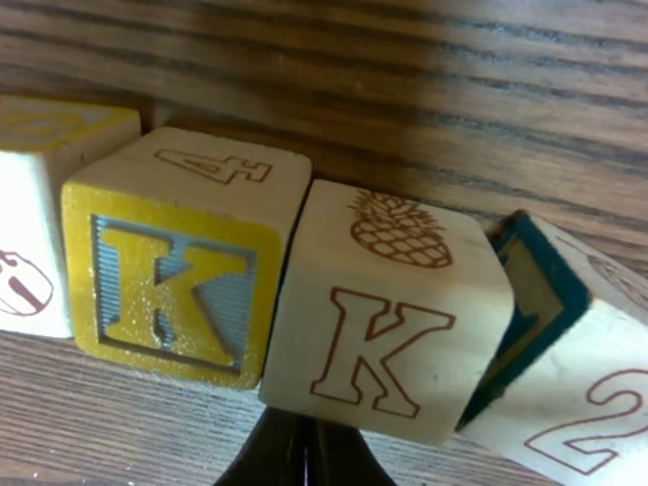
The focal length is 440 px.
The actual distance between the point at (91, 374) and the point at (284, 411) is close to 6.7 cm.
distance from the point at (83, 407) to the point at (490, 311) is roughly 11.3 cm
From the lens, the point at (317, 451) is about 6.4 cm away.
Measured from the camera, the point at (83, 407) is 11.8 cm away.
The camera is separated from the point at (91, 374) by 11.2 cm.
